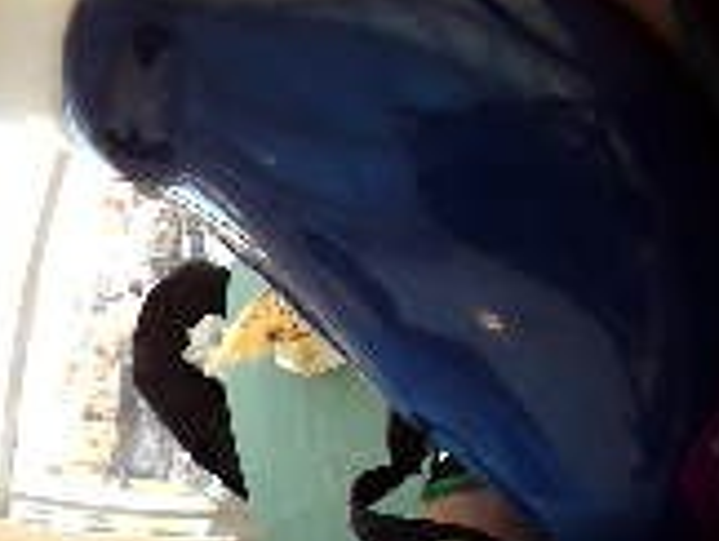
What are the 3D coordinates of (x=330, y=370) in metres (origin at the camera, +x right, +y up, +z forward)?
(-0.026, -0.103, 0.358)

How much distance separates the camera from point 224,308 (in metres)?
0.89

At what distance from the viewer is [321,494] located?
0.30 metres

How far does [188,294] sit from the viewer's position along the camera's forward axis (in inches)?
33.69

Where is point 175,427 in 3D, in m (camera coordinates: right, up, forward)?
(-0.407, -0.377, 0.674)

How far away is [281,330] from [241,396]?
22.2 cm

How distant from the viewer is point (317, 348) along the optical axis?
330mm

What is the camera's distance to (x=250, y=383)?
0.46m

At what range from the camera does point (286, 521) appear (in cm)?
31.8

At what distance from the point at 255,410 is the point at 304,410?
0.11 m

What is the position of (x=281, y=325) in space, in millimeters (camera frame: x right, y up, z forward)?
(-71, -52, 319)

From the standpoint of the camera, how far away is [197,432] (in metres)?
0.69

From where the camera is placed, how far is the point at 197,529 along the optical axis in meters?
1.49

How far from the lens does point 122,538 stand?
3.244 feet

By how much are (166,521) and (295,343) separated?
1.96 metres
